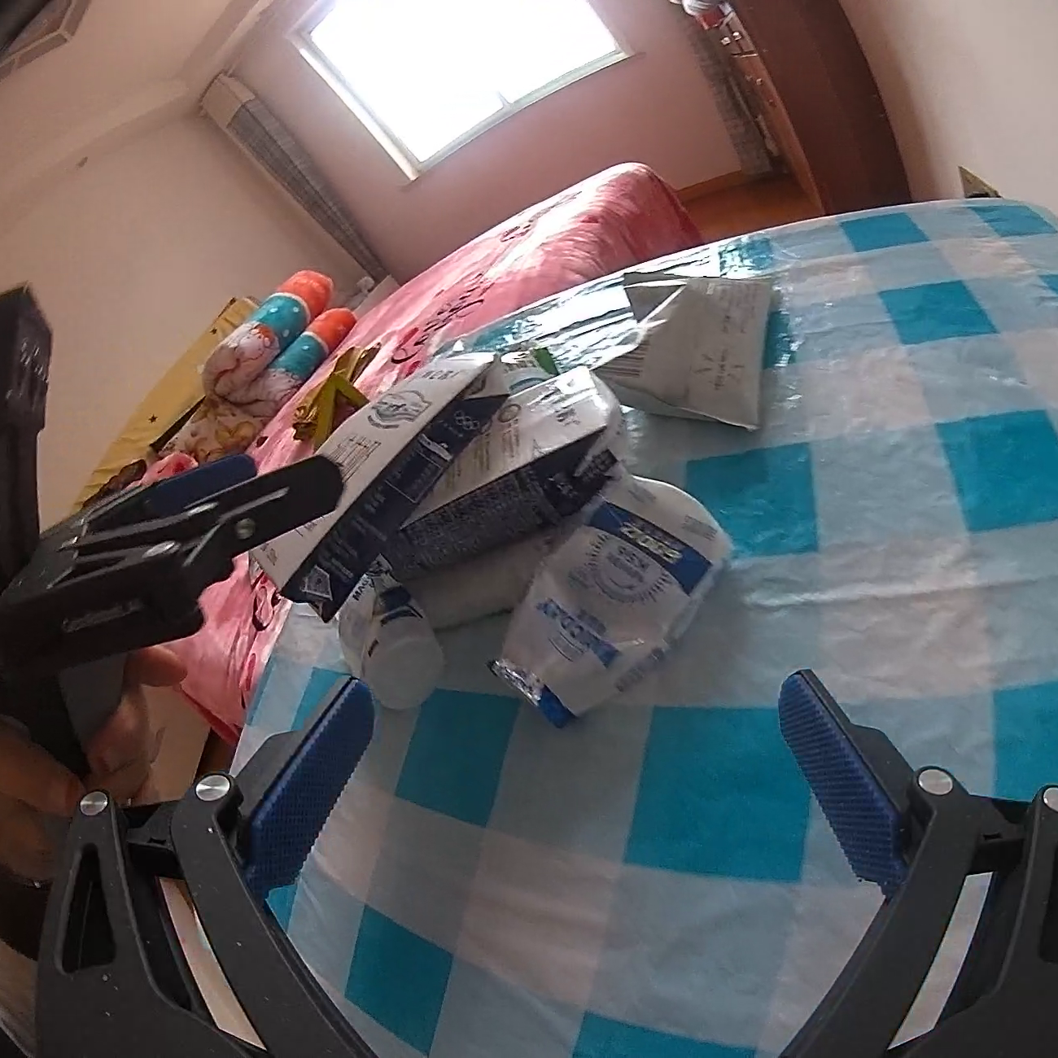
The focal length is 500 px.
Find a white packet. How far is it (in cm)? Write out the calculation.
Pixel: (605, 608)
Opposite edges: (529, 700), (693, 498)
Size in the image = √((693 − 529)² + (700 − 498)²) = 260 px
Physical size ≈ 9.2 cm
Distance = focal length × physical size / size in the image = 500 × 9.2 / 260 = 17.7 cm
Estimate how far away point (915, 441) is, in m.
0.166
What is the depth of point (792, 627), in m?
0.155
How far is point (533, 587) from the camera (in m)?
0.180
